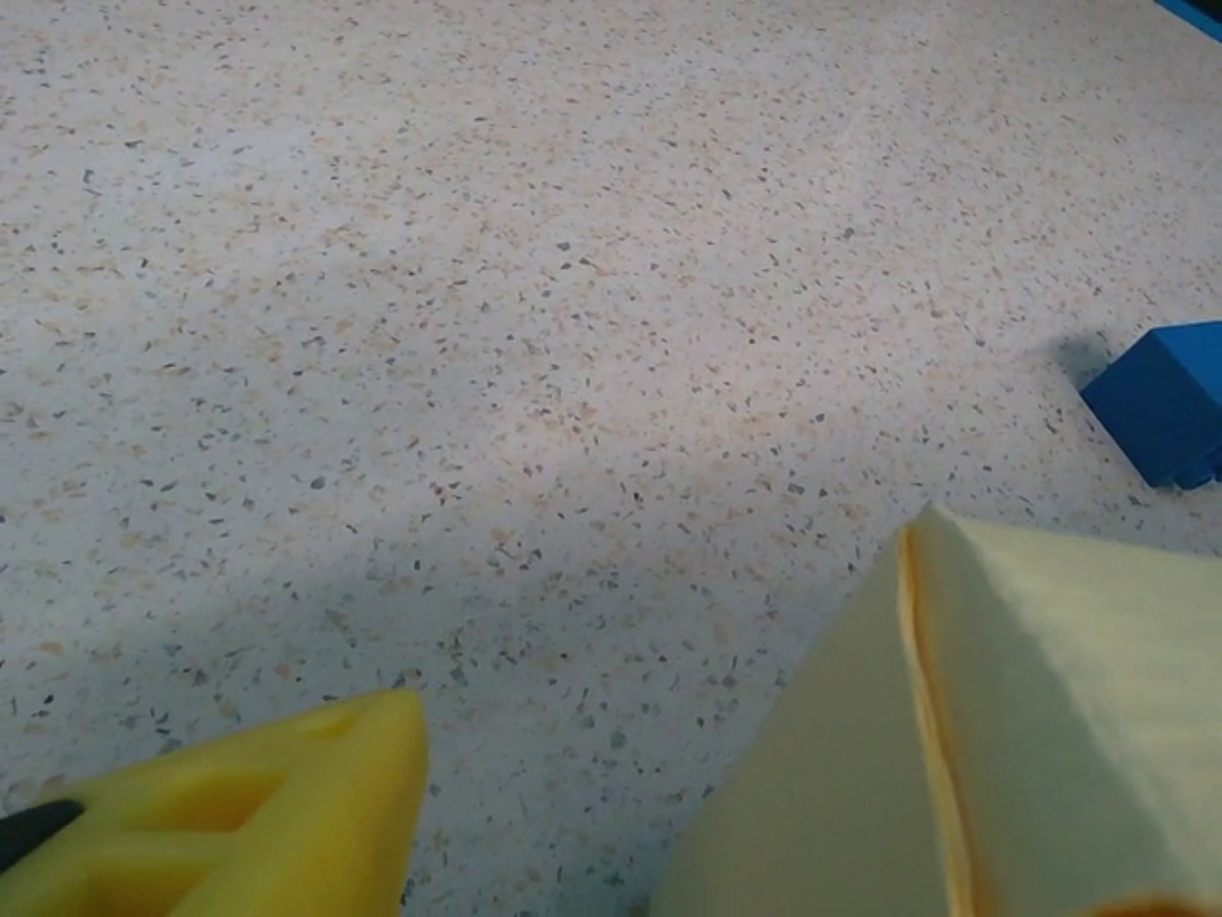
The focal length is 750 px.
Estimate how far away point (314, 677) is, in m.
0.15
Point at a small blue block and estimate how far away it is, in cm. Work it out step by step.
Position in the image: (1156, 400)
Endpoints: (1151, 331), (1151, 484)
Size in the image = 484 - 331 = 153 px
Physical size: about 4.7 cm
Depth = focal length * physical size / size in the image = 750 * 4.7 / 153 = 23.0 cm
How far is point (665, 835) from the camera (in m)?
0.15
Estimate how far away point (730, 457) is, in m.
0.20
